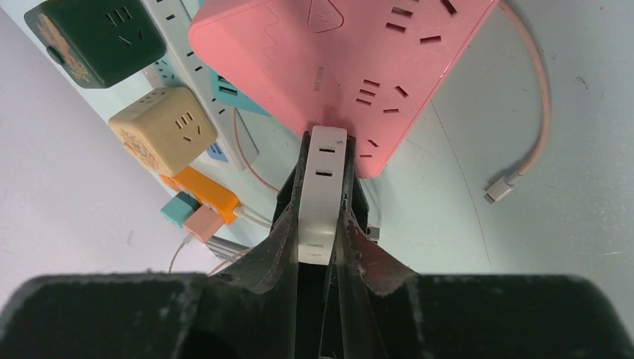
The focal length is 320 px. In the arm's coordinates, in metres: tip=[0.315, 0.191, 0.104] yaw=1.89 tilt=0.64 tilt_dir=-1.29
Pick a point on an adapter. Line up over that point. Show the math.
Adapter: pixel (164, 130)
Spot straight below the gripper: (380, 148)
Error right in the image ≈ -0.165 m
Error up in the image ≈ -0.041 m, ignoring height (the point only appears above the landing spot because of the viewpoint)
Image right, in the arm's axes = (cos(yaw), sin(yaw)) = (cos(1.89), sin(1.89)) = (-0.314, 0.949)
Image up, in the arm's axes = (-sin(yaw), cos(yaw)) = (-0.949, -0.314)
Move = error right × image right + error up × image up = -0.165 × (-0.314, 0.949) + (-0.041) × (-0.949, -0.314) = (0.091, -0.144) m
Target = tip + move = (0.315, 0.191) + (0.091, -0.144) = (0.406, 0.047) m
Length of the move = √(0.091² + (-0.144)²) = 0.170 m
Lined up before the move (within 0.02 m)? 0.170 ≥ 0.02, so no
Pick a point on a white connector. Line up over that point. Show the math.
White connector: pixel (502, 187)
Spot straight below the gripper: (380, 148)
Error right in the image ≈ 0.065 m
Error up in the image ≈ -0.019 m
Image right, in the arm's axes = (cos(yaw), sin(yaw)) = (cos(1.89), sin(1.89)) = (-0.314, 0.949)
Image up, in the arm's axes = (-sin(yaw), cos(yaw)) = (-0.949, -0.314)
Move = error right × image right + error up × image up = 0.065 × (-0.314, 0.949) + (-0.019) × (-0.949, -0.314) = (-0.002, 0.068) m
Target = tip + move = (0.315, 0.191) + (-0.002, 0.068) = (0.313, 0.259) m
Length of the move = √((-0.002)² + 0.068²) = 0.068 m
Lined up before the move (within 0.02 m)? 0.068 ≥ 0.02, so no
